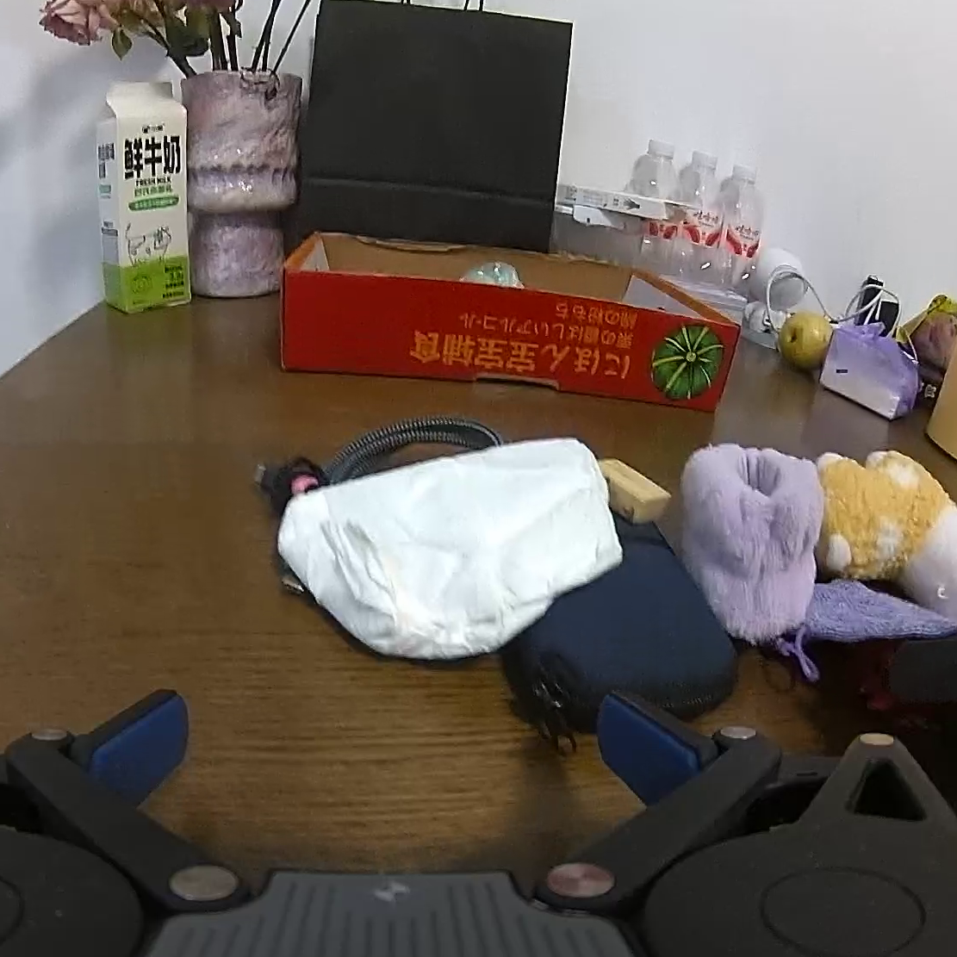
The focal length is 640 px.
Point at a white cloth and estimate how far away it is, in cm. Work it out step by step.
Position in the image: (432, 559)
Endpoints: (311, 591), (612, 520)
Span in pixels = sqrt((612 - 311)^2 + (591 - 520)^2) = 309 px
Actual span ≈ 10.2 cm
Depth = focal length * actual span / span in pixels = 640 * 10.2 / 309 = 21.1 cm
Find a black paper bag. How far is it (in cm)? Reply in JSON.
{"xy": [432, 127], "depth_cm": 53.7}
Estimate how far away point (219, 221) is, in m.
0.577
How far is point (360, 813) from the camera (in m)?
0.158
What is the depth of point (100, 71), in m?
0.550
